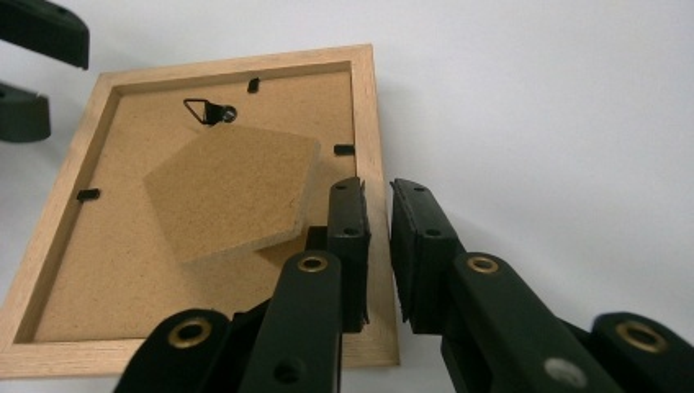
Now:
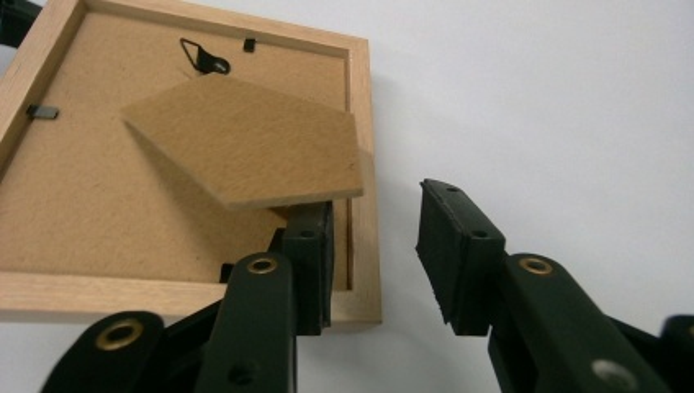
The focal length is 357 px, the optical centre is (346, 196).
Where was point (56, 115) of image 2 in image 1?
moved
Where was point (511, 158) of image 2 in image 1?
[608, 162]
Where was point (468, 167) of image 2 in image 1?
[554, 176]
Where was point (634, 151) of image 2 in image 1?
out of view
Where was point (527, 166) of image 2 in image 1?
[631, 171]
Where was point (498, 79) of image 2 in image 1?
[584, 68]
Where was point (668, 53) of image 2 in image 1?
out of view
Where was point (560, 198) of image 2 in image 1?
[681, 210]
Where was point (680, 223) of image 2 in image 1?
out of view
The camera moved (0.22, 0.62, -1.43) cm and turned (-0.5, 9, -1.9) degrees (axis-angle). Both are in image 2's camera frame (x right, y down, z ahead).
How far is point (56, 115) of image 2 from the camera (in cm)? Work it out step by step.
In image 1: it moved, so can't triangulate
Depth by eye: about 11.6 cm
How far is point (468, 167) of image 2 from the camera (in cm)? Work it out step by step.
In image 1: (554, 176)
Lens distortion: small
Without the rotation = (554, 176) rotated by (0.5, -9, 1.9) degrees = (485, 180)
Shift in x = 485 - 468 = 17 px
Pixels from centre = 485 - 346 = 139 px
Depth = (focal length * move right - pixels from centre * move ahead) / shift = (357 * 0.22 - 139 * (-1.43)) / 17 = (78.54 - (-198.77)) / 17 = 277.31 / 17 = 16.3 cm
